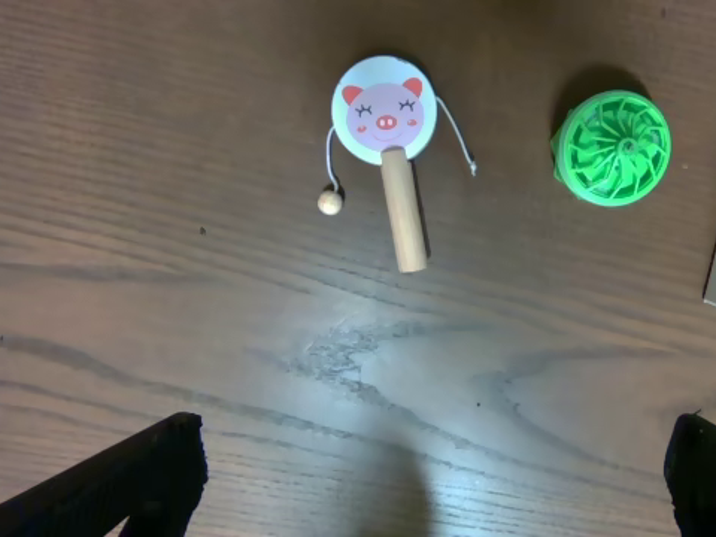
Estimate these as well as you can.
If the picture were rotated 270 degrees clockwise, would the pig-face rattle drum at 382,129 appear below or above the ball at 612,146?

Below.

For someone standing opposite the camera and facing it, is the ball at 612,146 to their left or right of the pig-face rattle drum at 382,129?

Left.

